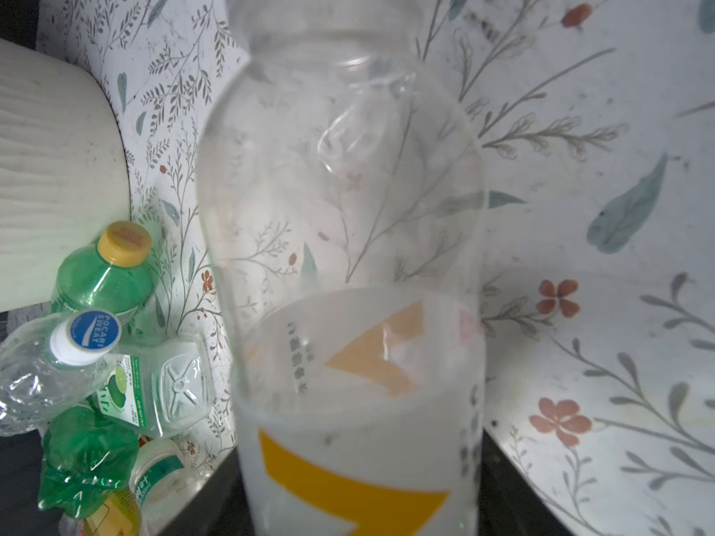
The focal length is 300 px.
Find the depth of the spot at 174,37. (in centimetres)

~22.0cm

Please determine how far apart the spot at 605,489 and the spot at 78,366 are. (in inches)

~11.6in

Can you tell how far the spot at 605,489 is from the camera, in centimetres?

~11.1cm

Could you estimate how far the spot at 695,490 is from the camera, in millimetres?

~97mm

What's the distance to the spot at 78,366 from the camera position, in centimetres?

~20.8cm

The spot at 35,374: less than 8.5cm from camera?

no

